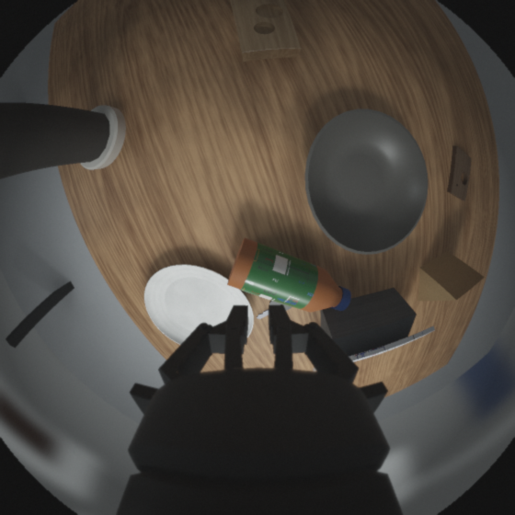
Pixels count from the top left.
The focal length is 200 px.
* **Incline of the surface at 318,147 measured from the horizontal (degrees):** 57
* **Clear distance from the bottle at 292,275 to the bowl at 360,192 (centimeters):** 3.6
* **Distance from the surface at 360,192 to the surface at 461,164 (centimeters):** 20.9
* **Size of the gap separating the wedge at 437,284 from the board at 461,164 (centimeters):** 9.4
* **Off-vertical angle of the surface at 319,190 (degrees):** 46
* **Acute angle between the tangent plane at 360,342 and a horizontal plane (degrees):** 0
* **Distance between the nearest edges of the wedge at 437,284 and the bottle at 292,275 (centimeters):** 14.7
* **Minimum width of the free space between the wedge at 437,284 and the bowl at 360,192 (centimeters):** 10.7
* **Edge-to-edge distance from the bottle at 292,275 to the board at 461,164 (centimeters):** 22.7
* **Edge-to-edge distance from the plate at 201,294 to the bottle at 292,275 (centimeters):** 0.5
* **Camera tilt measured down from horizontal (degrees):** 65
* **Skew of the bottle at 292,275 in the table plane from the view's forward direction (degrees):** 71
